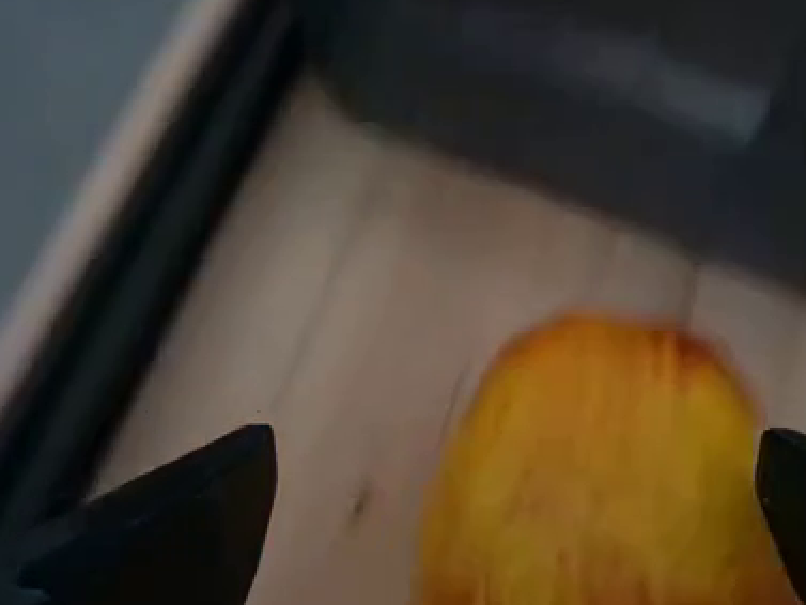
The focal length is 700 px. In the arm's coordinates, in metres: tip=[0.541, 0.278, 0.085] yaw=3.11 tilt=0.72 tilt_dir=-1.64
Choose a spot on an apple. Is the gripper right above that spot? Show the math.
Apple: at (601, 518)
Where the gripper would land: (528, 465)
Gap right in the image ≈ 0.011 m
Gap up in the image ≈ -0.009 m
Image right, in the arm's axes = (cos(yaw), sin(yaw)) = (cos(3.11), sin(3.11)) = (-1.000, 0.032)
Image up, in the arm's axes = (-sin(yaw), cos(yaw)) = (-0.032, -1.000)
Move = gap right × image right + gap up × image up = 0.011 × (-1.000, 0.032) + (-0.009) × (-0.032, -1.000) = (-0.011, 0.009) m
New position = tip + move = (0.541, 0.278) + (-0.011, 0.009) = (0.530, 0.287) m
Length of the move = √((-0.011)² + 0.009²) = 0.014 m
Lined up (within 0.02 m)? 0.014 < 0.02, so yes
